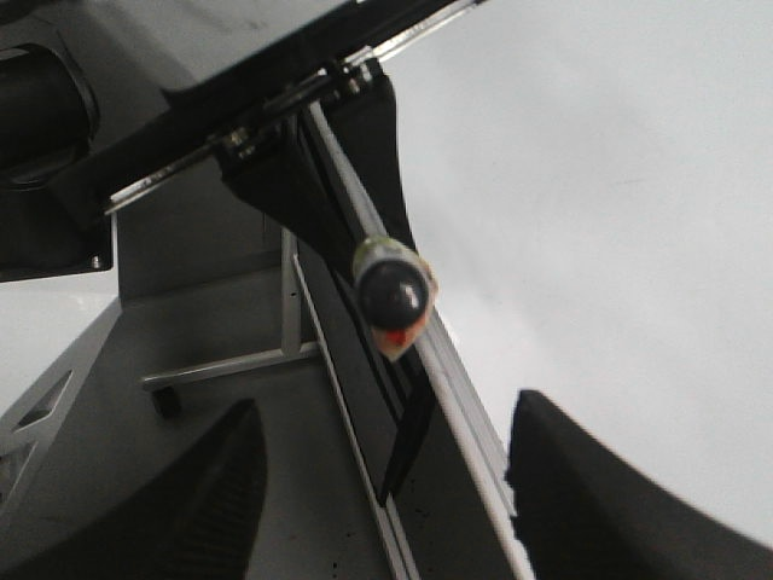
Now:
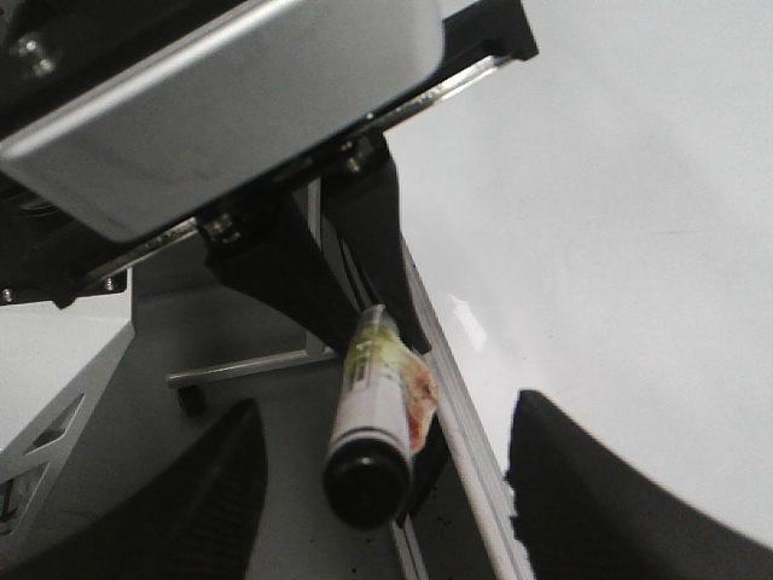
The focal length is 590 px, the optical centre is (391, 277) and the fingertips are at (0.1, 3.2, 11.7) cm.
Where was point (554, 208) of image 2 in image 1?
[523, 168]
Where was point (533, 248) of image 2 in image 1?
[505, 207]
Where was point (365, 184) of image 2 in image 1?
[367, 99]
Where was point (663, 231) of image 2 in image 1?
[622, 183]
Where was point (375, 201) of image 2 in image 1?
[376, 115]
